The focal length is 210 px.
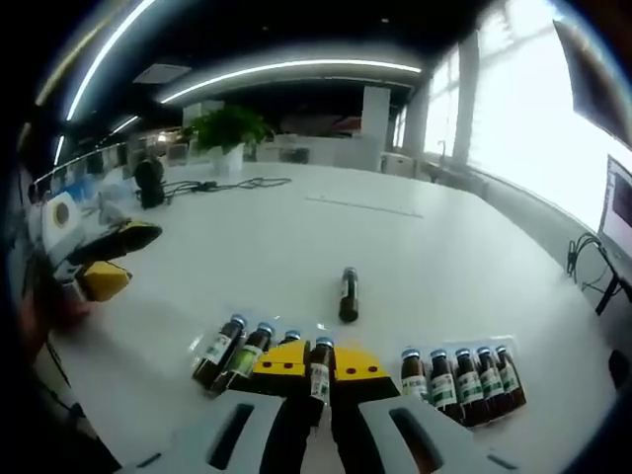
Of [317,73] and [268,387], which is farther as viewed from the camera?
[317,73]

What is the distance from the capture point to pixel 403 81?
144.24 inches

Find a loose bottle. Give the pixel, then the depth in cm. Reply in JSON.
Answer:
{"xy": [348, 293], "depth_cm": 19.9}

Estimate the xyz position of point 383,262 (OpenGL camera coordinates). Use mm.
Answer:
(80, -25, -286)

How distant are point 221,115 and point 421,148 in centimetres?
413.8

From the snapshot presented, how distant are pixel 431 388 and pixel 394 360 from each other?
42mm

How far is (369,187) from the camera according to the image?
69.7 cm

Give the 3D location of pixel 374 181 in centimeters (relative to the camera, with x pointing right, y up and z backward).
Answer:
(19.8, 25.7, -81.5)

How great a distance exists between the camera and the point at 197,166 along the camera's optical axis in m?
1.087

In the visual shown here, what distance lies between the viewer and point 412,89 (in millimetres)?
3939

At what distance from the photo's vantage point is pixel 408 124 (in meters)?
4.513

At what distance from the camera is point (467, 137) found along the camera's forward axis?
5.417 ft

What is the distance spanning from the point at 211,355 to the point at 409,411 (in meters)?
0.130

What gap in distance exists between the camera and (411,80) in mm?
3551

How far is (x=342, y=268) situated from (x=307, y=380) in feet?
0.659

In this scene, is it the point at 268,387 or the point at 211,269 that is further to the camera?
the point at 211,269

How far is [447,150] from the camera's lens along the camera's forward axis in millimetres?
2243

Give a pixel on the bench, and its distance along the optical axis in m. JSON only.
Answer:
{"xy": [296, 247], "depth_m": 0.306}

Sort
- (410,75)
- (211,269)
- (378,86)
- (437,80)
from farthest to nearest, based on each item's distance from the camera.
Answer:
(378,86) → (410,75) → (437,80) → (211,269)
